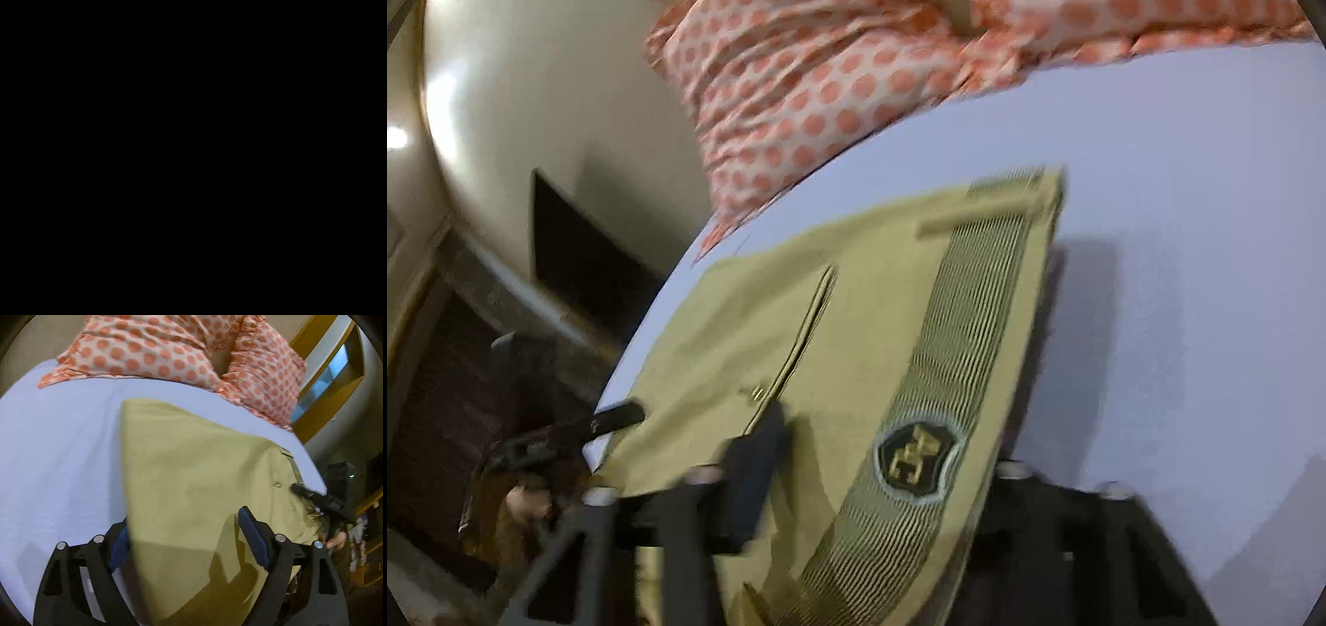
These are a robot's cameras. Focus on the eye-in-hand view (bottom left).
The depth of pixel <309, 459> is 56.9 centimeters.
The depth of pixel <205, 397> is 32.1 centimeters.
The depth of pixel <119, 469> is 13.4 centimeters.
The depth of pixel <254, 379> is 38.5 centimeters.
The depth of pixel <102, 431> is 14.8 centimeters.
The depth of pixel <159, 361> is 24.9 centimeters.
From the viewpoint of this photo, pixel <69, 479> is 10.2 centimeters away.
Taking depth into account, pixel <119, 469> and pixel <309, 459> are 80.7 centimeters apart.
